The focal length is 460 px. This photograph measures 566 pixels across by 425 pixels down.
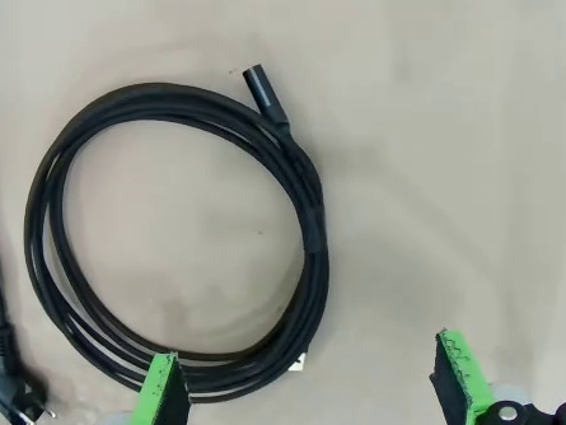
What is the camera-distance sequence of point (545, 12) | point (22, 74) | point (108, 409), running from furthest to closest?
point (108, 409) → point (22, 74) → point (545, 12)

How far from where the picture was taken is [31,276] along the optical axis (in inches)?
9.02

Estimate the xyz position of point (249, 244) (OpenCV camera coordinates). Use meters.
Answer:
(-0.017, 0.017, 0.238)

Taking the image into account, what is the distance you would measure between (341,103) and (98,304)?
0.175 metres

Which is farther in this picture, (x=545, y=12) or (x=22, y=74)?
(x=22, y=74)

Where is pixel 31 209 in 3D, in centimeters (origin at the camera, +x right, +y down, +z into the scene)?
(-13.7, -0.3, 22.5)

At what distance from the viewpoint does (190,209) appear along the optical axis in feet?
0.776

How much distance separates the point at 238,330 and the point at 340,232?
7.9 cm

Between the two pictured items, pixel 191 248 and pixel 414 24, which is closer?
pixel 414 24

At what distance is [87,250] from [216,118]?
4.23 inches

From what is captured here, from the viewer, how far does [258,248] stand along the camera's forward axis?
0.781 feet

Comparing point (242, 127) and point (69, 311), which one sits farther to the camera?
point (69, 311)

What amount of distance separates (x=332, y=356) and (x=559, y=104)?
0.188m

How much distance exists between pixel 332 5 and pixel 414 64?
50 mm

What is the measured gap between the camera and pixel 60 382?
0.880 feet

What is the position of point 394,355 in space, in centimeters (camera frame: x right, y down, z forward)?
(6.3, 8.1, 24.5)

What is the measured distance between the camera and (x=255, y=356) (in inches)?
9.43

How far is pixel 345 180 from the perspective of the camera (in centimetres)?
22.7

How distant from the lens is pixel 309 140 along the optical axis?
22.5 cm

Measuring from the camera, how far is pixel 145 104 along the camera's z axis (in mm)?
216

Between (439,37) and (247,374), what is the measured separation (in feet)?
0.663

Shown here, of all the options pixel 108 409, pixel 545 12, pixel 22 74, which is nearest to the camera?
pixel 545 12

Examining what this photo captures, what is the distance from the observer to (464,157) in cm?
22.0
